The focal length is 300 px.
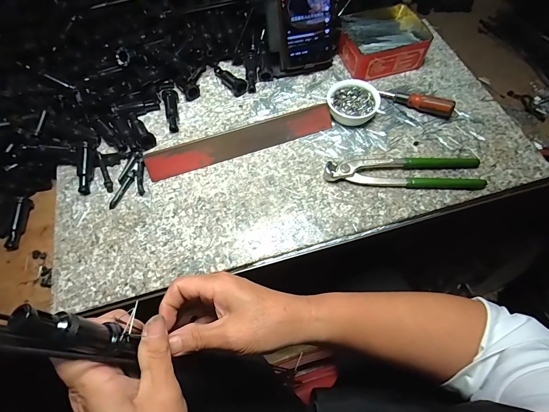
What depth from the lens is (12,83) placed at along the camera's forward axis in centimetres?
43.3

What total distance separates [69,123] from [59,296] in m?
0.244

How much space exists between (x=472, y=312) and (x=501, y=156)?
0.781 ft

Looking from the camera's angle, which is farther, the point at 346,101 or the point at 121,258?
the point at 346,101

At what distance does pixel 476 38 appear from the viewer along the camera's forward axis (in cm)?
60.0

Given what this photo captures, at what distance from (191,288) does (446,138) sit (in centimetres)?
39.2

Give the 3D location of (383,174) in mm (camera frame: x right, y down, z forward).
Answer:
(144, -42, 402)

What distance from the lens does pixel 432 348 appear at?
0.892ft

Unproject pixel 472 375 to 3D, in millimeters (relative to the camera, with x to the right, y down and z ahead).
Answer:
(178, 153, 273)

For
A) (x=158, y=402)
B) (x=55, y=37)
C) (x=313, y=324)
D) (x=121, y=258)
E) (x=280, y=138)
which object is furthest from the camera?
(x=55, y=37)

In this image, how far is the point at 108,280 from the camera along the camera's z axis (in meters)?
0.346

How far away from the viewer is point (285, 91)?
1.570ft

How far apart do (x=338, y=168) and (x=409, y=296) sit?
17.3cm

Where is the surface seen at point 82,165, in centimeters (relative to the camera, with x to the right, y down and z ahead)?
(-25.3, -5.3, 39.8)

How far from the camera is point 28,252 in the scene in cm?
39.0

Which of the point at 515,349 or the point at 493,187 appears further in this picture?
the point at 493,187

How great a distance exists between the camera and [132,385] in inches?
7.81

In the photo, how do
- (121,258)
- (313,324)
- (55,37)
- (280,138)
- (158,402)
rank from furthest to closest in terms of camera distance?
(55,37), (280,138), (121,258), (313,324), (158,402)

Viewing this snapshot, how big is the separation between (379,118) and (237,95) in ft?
0.719

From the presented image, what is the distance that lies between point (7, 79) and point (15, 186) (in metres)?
0.159

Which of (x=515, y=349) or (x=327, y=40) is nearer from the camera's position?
(x=515, y=349)

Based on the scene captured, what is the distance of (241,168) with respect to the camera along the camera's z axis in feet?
1.353

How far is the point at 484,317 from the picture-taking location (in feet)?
0.927
